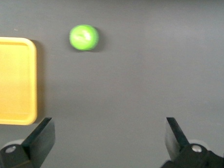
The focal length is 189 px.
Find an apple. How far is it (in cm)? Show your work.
Pixel: (84, 37)
Edges: (84, 24), (84, 50)
Span in pixels = 50 - 24 = 26 px
True span: about 7.2 cm
Depth = focal length * true span / span in pixels = 189 * 7.2 / 26 = 52.3 cm
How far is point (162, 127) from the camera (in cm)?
60.0
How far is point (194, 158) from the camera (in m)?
0.097
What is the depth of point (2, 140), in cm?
60.5
